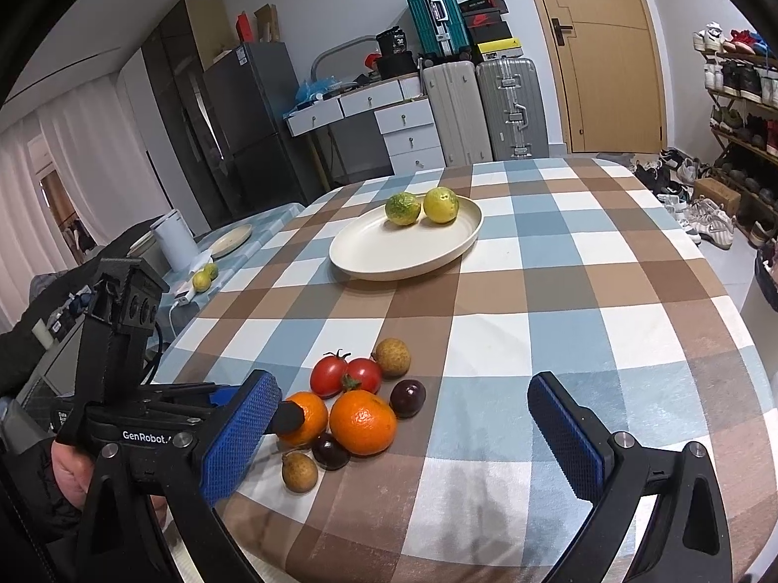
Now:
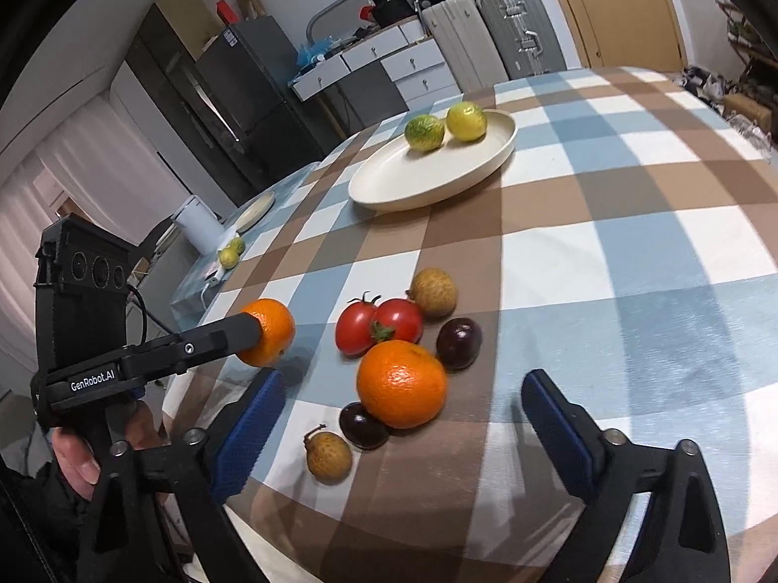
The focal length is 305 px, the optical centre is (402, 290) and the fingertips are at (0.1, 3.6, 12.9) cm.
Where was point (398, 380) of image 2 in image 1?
[363, 419]
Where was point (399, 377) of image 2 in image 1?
[364, 416]
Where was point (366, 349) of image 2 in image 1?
[336, 393]
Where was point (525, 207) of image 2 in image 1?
[475, 294]
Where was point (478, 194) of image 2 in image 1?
[439, 276]
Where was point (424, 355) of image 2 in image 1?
[382, 404]
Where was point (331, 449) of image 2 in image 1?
[304, 466]
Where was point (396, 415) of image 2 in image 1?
[358, 444]
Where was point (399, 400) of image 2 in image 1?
[362, 433]
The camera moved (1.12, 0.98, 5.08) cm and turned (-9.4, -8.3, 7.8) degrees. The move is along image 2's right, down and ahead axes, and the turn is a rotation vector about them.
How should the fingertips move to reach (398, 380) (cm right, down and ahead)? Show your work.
Same point in image 1: (363, 419)
Lens distortion: too large to triangulate
Estimated depth ≈ 12.0 cm
Right of the camera = (x - centre x) · depth / focal length = (398 - 402) · 12.0 / 305 = -0.2 cm
Down from the camera = (y - centre y) · depth / focal length = (380 - 290) · 12.0 / 305 = 3.5 cm
Offset = (right, down, depth) - fingertips = (-0.2, 3.5, 12.0) - (0.1, 3.6, 12.9) = (-0.3, -0.1, -0.9) cm
Between the fingers? yes
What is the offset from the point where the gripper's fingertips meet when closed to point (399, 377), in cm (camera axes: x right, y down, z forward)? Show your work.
Same point in image 1: (364, 416)
Lens distortion: too large to triangulate
Estimated depth ≈ 12.1 cm
Right of the camera = (x - centre x) · depth / focal length = (399 - 402) · 12.1 / 305 = -0.1 cm
Down from the camera = (y - centre y) · depth / focal length = (377 - 290) · 12.1 / 305 = 3.5 cm
Offset = (right, down, depth) - fingertips = (-0.1, 3.5, 12.1) - (0.1, 3.6, 12.9) = (-0.2, -0.1, -0.8) cm
Between the fingers? yes
